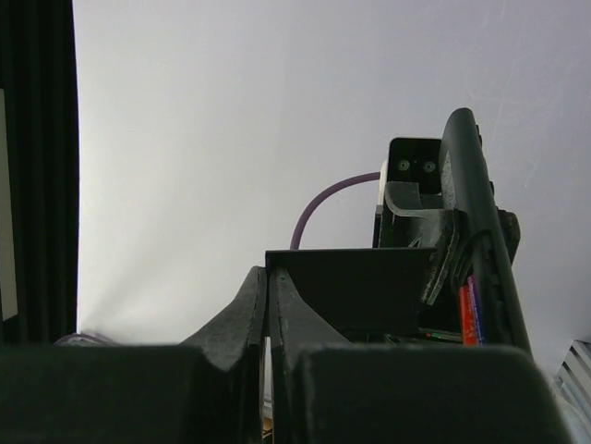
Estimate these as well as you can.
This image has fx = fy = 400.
excess range of the surface at column 58, row 46 relative to the surface at column 487, row 105 (centimetres): 146.2
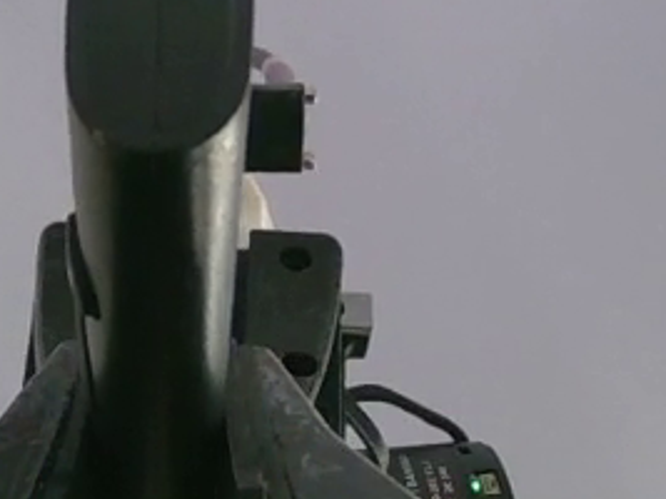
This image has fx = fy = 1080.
excess range of the surface at column 515, row 295 relative to the surface at column 153, row 265 (centimetres): 84.8
